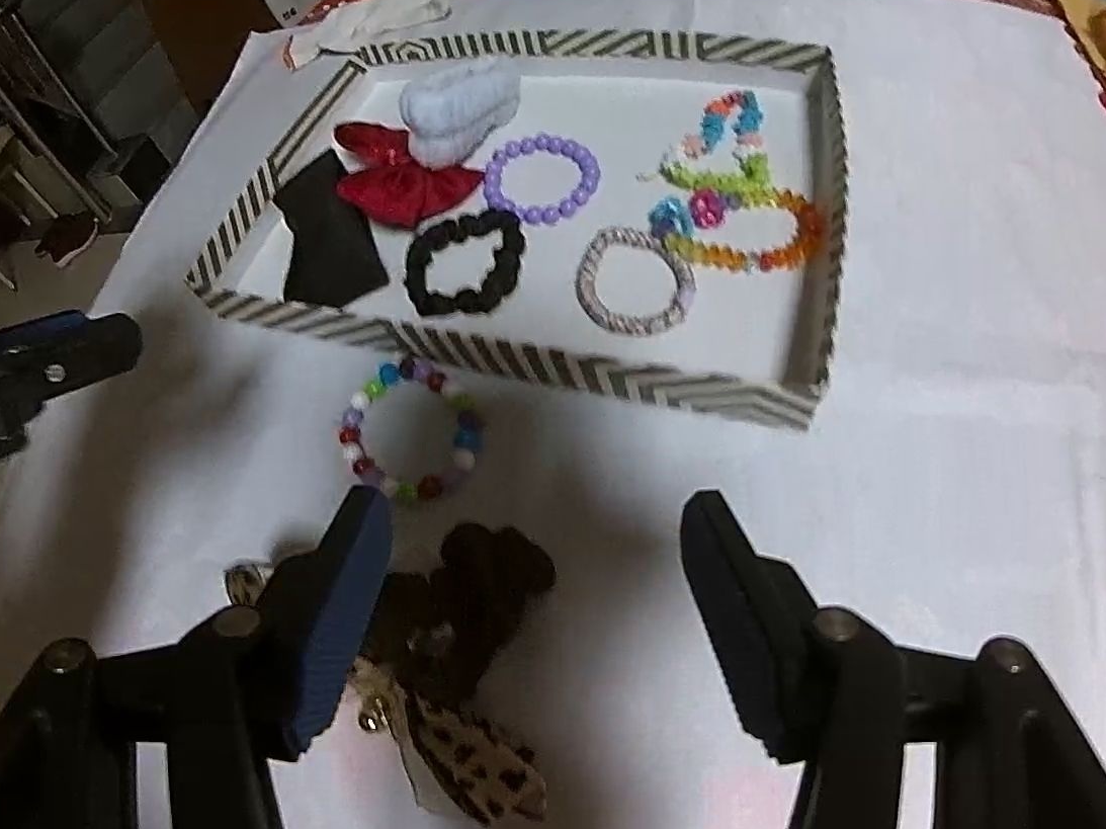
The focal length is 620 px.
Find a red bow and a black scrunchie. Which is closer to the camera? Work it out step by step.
Red bow: at (397, 189), depth ≈ 32.3 cm
Black scrunchie: at (482, 300), depth ≈ 28.3 cm
Depths: 28.3 < 32.3
Closer to the camera: black scrunchie
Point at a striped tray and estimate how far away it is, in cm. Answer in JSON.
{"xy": [785, 405], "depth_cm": 21.0}
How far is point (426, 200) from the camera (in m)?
0.324
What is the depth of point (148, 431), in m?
0.309
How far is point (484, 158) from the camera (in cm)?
35.6
